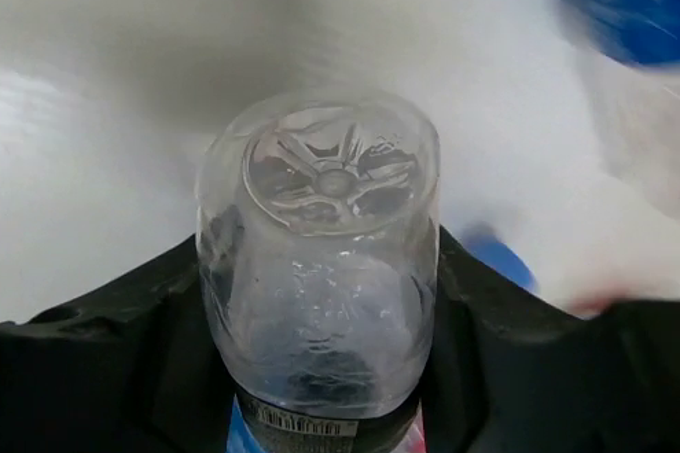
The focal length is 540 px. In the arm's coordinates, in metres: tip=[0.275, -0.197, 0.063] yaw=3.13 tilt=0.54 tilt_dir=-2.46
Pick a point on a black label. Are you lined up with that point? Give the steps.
Black label: at (323, 439)
Going straight down, the gripper lands at: (268, 125)
Error right in the image ≈ -0.025 m, ignoring height (the point only appears right of the landing spot because of the viewpoint)
Error up in the image ≈ -0.001 m
Image right, in the arm's axes = (cos(yaw), sin(yaw)) = (cos(3.13), sin(3.13)) = (-1.000, 0.012)
Image up, in the arm's axes = (-sin(yaw), cos(yaw)) = (-0.012, -1.000)
Move = error right × image right + error up × image up = -0.025 × (-1.000, 0.012) + (-0.001) × (-0.012, -1.000) = (0.025, 0.001) m
New position = tip + move = (0.275, -0.197) + (0.025, 0.001) = (0.300, -0.196) m
Length of the move = √(0.025² + 0.001²) = 0.025 m
Lined up (within 0.02 m)? 0.025 ≥ 0.02, so no
